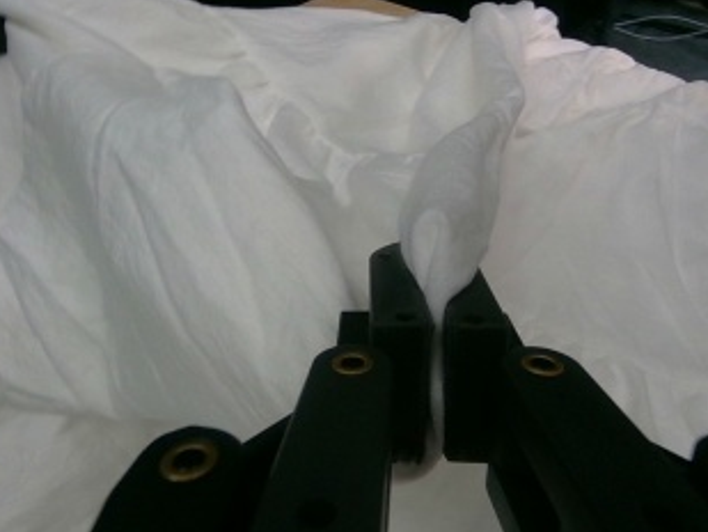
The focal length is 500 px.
Is the spot at (585, 315) located more distant from the camera compared to the spot at (596, 397)? Answer in JSON. -> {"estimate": true}
Which has the larger distance to the camera, the spot at (665, 264) or the spot at (622, 28)? Answer in JSON. -> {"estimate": "spot at (622, 28)"}
How far does the spot at (447, 331) lie from the point of view of this shot? [mm] Answer in JSON. -> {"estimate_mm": 79}
How far off is the spot at (390, 308) from whoever took this picture? [mm] Answer in JSON. -> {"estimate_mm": 86}
Can you tell how far the spot at (425, 377) is from the camera? [mm] Answer in JSON. -> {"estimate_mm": 83}
Estimate how far the spot at (390, 308) lies from the spot at (425, 377) in the physical scene. [mm] Answer in JSON. -> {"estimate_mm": 13}
